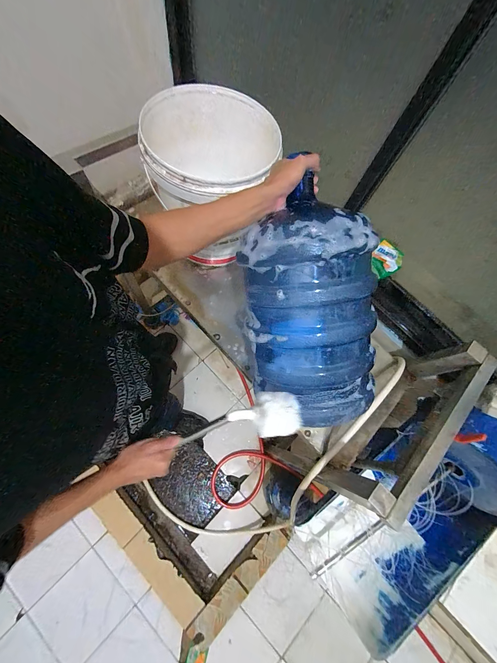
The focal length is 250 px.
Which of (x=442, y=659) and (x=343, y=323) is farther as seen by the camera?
(x=442, y=659)

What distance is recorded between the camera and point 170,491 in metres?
1.178

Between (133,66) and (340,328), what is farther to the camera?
(133,66)

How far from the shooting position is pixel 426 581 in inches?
22.70

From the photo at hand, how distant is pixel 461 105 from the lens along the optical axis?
0.395m

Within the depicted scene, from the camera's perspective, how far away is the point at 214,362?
4.574 ft

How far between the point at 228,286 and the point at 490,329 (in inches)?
28.34

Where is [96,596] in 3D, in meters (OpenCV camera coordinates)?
(-0.606, 1.055, 1.014)

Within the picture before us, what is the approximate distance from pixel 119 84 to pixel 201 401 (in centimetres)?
128.4

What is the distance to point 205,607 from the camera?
1007 millimetres

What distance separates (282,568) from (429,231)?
56.28 inches

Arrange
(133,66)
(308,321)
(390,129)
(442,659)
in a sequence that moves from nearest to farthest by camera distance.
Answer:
(308,321)
(390,129)
(133,66)
(442,659)

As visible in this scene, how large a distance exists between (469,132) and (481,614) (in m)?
1.483

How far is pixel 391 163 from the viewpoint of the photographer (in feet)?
1.812

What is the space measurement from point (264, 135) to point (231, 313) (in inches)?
17.78

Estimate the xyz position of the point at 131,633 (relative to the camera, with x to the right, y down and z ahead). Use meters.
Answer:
(-0.454, 1.173, 0.991)

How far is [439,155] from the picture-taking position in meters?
0.482

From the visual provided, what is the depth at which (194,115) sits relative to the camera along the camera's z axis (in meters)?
0.632

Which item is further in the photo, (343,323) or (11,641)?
(11,641)

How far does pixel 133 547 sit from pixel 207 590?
1.138ft

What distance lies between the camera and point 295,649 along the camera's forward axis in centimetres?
108.7

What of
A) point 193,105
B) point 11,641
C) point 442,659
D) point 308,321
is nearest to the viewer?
point 308,321

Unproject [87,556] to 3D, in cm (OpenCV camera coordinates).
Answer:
(-66.9, 93.3, 106.0)
